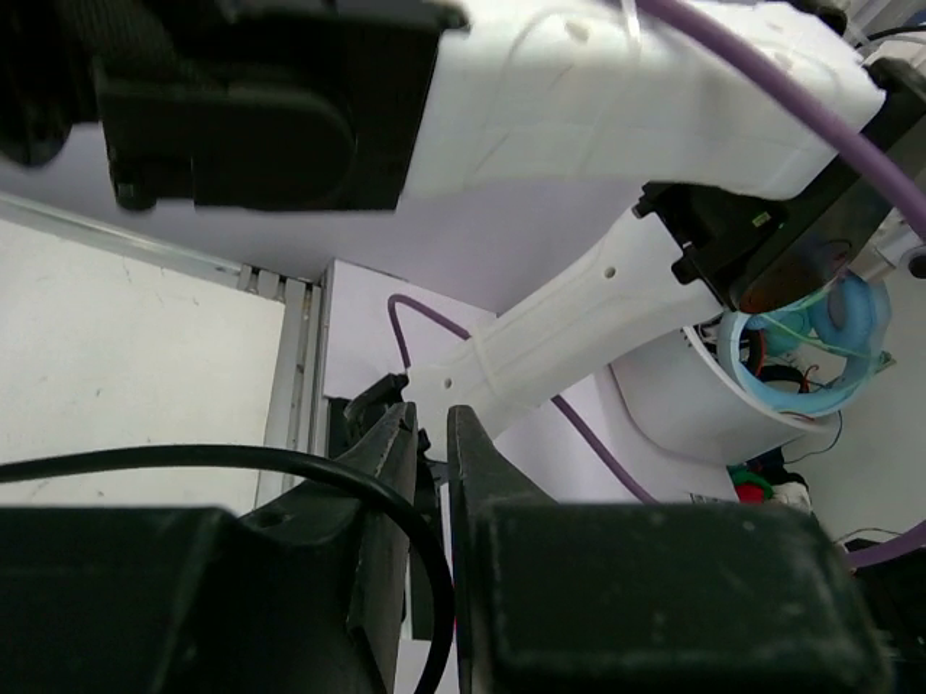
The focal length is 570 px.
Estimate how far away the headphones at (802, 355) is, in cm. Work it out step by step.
Physical size ~ 18.5 cm
Endpoints: (733, 378), (885, 328)
Size in the image = sqrt((885 - 733)**2 + (378 - 328)**2) = 160 px
Distance = focal length * physical size / size in the image = 570 * 18.5 / 160 = 65.9 cm
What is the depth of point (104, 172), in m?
0.518
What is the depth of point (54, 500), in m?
0.378
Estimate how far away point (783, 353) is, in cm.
76.1
